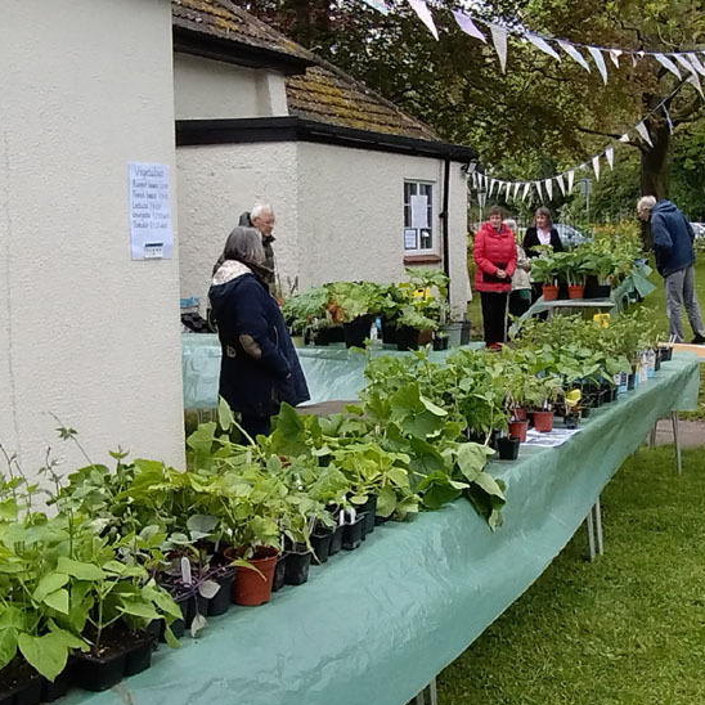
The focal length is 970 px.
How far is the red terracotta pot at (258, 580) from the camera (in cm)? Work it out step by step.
Opposite edges: (259, 548), (258, 606)
Real size ≈ 14.0 cm
Size in pixels = √((259 − 258)² + (606 − 548)²) = 58 px
Distance = focal length × real size ÷ size in pixels = 970 × 14.0 ÷ 58 = 234.1 cm
